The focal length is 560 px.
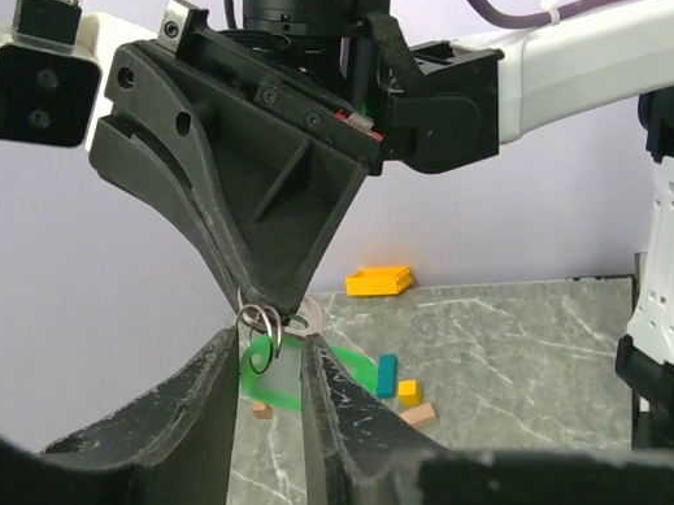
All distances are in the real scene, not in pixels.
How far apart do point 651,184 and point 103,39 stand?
0.743 meters

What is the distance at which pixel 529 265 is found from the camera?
0.920m

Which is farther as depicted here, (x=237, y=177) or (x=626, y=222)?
(x=626, y=222)

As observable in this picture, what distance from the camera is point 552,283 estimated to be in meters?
0.866

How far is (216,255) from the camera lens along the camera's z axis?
17.0 centimetres

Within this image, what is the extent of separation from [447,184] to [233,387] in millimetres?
780

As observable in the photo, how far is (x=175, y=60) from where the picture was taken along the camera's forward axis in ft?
0.672

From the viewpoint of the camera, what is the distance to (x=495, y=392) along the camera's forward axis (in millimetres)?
756

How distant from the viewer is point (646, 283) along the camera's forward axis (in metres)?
0.515

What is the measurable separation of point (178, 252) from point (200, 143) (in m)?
0.869

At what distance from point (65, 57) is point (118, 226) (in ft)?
2.402

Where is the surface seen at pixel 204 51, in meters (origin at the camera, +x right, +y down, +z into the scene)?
(-0.052, -0.078, 0.218)

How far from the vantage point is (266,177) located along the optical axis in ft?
0.657

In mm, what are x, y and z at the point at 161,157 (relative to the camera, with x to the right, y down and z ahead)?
(-64, -35, 202)

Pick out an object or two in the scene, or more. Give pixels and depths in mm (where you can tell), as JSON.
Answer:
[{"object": "silvery keyring", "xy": [260, 321]}, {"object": "table", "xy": [522, 347], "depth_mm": 795}, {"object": "green keys", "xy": [270, 368]}]

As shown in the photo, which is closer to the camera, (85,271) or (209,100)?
(209,100)

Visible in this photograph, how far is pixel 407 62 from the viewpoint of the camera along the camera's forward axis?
27.9 centimetres
